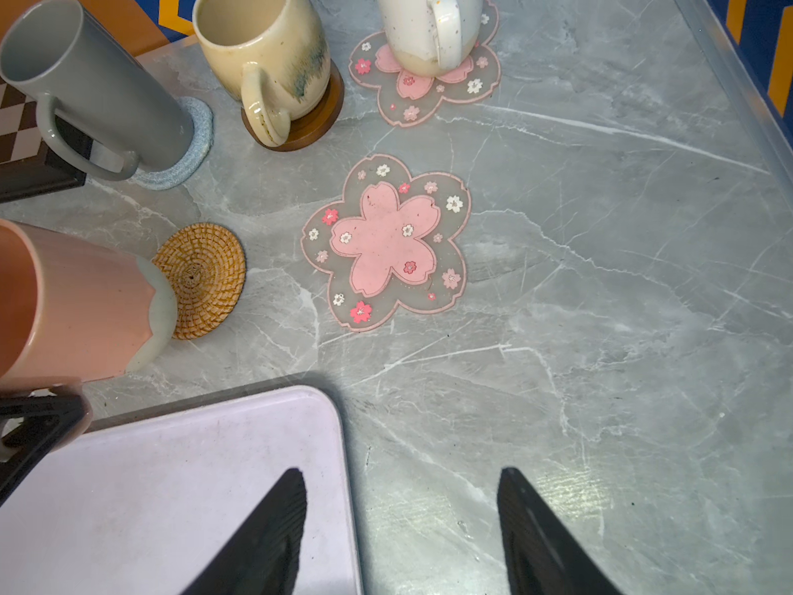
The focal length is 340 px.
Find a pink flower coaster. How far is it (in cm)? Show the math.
Position in the image: (377, 237)
Opposite edges: (308, 259), (467, 217)
Size in pixels = √((467 − 308)² + (259 − 217)²) = 164 px
Physical size ≈ 14.6 cm
Distance = focal length × physical size / size in pixels = 340 × 14.6 / 164 = 30.3 cm
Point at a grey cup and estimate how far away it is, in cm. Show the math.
Position in the image: (69, 70)
Opposite edges: (46, 141), (131, 56)
Size in pixels = √((131 − 46)² + (141 − 56)²) = 120 px
Physical size ≈ 9.7 cm
Distance = focal length × physical size / size in pixels = 340 × 9.7 / 120 = 27.5 cm
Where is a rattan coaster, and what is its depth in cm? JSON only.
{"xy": [199, 258], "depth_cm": 32.7}
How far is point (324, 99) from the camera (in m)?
0.34
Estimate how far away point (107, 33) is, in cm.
28.0
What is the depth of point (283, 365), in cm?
29.0
